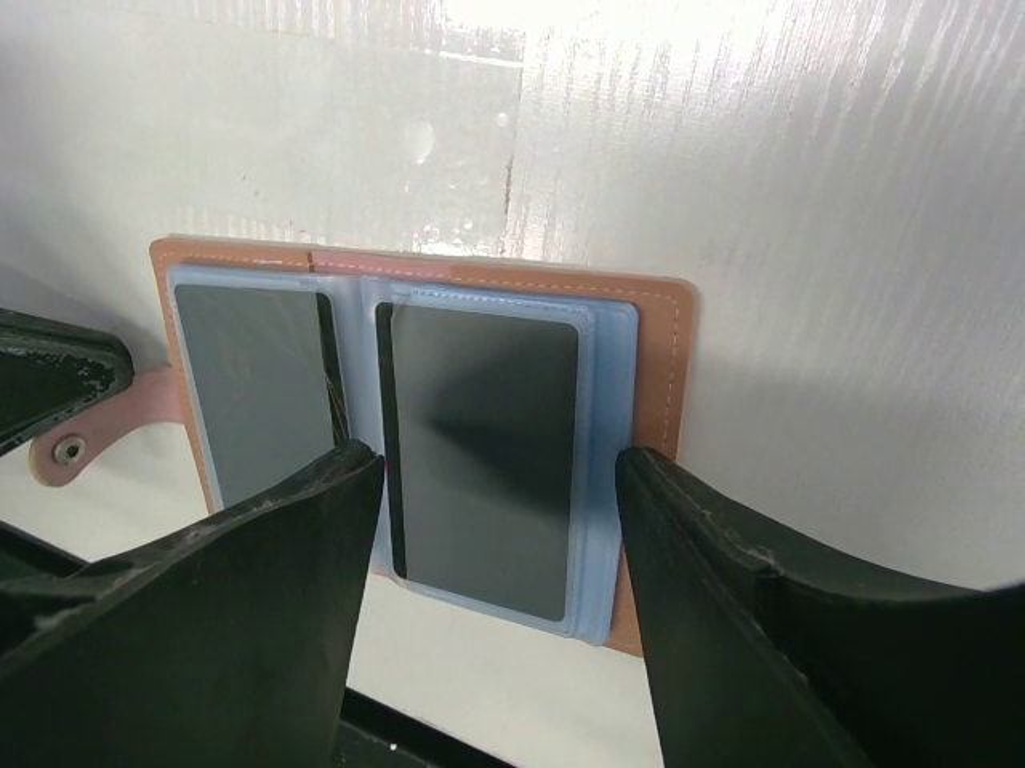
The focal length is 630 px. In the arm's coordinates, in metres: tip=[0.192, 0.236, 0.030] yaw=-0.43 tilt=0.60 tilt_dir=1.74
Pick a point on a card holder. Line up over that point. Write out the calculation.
Card holder: at (492, 396)
Where the gripper would land: (518, 433)
Gap right in the image ≈ -0.008 m
Gap up in the image ≈ 0.010 m
Image right, in the arm's axes = (cos(yaw), sin(yaw)) = (cos(-0.43), sin(-0.43)) = (0.909, -0.417)
Image up, in the arm's axes = (-sin(yaw), cos(yaw)) = (0.417, 0.909)
Move = gap right * image right + gap up * image up = -0.008 * (0.909, -0.417) + 0.010 * (0.417, 0.909) = (-0.003, 0.012) m
Goal = tip + move = (0.192, 0.236) + (-0.003, 0.012) = (0.189, 0.248) m
Length of the move = sqrt((-0.003)^2 + 0.012^2) = 0.012 m
Lined up already (within 0.02 m)? 0.012 < 0.02, so yes
